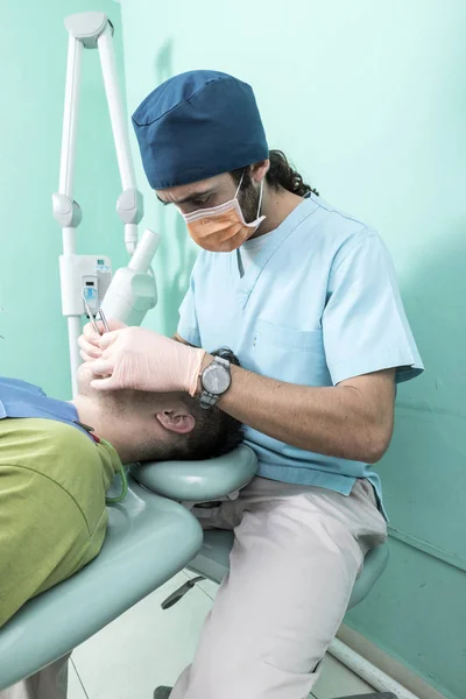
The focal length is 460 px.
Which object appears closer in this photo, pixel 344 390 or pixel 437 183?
pixel 344 390

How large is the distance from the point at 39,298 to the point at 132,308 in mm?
665

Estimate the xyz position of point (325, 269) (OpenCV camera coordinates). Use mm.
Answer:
(205, -177, 1022)

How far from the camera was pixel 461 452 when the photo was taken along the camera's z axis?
46.4 inches

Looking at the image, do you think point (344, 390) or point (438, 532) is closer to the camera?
point (344, 390)

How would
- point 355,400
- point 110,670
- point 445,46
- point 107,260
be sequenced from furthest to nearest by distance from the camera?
point 107,260, point 110,670, point 445,46, point 355,400

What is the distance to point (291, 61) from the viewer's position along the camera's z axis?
144cm

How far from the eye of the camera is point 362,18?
123cm

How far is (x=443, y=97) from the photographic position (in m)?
1.10

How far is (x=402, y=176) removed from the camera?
121cm

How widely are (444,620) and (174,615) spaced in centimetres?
97

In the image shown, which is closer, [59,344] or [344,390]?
[344,390]

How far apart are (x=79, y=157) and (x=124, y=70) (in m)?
0.52

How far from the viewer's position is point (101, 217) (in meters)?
2.26

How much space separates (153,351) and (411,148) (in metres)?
0.84

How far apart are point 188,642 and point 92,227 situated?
1.81 metres

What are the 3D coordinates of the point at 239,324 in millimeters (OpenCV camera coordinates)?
(16, -64, 1173)

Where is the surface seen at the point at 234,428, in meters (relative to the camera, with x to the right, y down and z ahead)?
(0.00, 0.19, 1.14)

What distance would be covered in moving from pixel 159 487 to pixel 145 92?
1.96m

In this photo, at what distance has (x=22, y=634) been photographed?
56 cm

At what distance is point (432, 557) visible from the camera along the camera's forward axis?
1.29m

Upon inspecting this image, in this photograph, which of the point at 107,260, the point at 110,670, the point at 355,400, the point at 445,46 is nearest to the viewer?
the point at 355,400

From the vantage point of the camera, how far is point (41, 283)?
6.88ft
